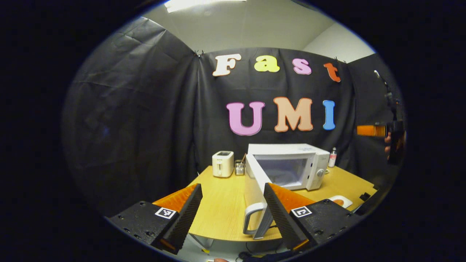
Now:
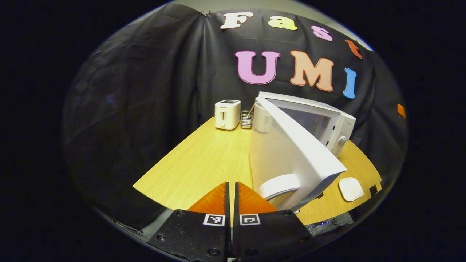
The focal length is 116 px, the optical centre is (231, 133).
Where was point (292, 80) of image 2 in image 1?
[276, 128]
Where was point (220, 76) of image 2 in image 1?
[213, 128]
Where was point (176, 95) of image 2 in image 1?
[177, 146]
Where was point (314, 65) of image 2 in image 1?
[295, 108]
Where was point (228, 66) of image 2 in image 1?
[221, 118]
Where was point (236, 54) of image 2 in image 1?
[227, 106]
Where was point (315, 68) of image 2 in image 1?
[295, 111]
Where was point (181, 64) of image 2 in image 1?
[180, 116]
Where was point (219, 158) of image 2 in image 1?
[221, 201]
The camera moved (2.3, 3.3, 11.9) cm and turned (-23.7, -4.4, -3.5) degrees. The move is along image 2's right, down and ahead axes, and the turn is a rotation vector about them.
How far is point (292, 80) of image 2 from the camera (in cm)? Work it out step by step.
Same point in image 1: (276, 128)
Lens distortion: too large to triangulate
Depth by eye: about 60.4 cm
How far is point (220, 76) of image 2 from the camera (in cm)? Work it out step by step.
Same point in image 1: (213, 128)
Lens distortion: too large to triangulate
Depth by eye: about 74.1 cm
